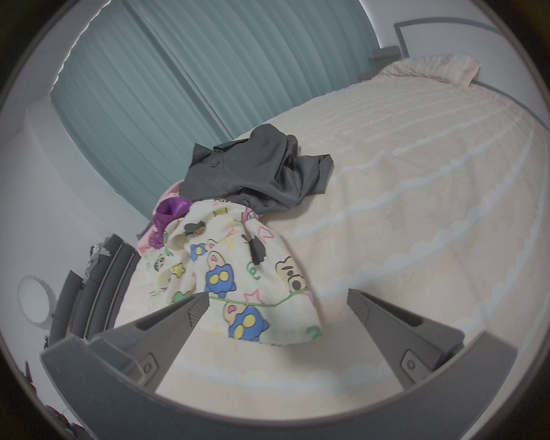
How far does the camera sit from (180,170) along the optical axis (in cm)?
136.6

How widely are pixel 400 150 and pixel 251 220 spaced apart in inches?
10.26

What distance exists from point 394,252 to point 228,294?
175mm

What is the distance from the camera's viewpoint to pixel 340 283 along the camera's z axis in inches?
4.78

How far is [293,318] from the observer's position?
0.382ft

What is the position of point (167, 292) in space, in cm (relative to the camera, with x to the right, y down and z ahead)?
(-15.8, 10.6, 17.7)

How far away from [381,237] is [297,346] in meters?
0.127

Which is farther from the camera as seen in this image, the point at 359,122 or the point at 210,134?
the point at 210,134

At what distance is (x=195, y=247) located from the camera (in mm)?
194

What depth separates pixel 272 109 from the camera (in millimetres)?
1093

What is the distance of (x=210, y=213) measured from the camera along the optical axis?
0.190 metres

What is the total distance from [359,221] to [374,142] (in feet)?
0.618

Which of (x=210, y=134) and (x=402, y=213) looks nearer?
(x=402, y=213)

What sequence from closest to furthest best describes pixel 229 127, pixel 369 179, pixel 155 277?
pixel 369 179, pixel 155 277, pixel 229 127

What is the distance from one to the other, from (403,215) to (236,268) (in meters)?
0.194

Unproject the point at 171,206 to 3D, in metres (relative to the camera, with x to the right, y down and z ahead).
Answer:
(-0.189, -0.025, 0.238)

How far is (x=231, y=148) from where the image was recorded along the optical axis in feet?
0.824

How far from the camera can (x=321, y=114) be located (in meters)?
0.477

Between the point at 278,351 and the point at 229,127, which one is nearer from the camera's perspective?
the point at 278,351

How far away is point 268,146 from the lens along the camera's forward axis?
0.231m

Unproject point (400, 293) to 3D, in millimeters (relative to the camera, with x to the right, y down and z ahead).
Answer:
(101, 59, 89)

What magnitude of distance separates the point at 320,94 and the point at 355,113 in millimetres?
1029

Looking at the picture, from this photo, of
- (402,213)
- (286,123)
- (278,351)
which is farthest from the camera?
(286,123)
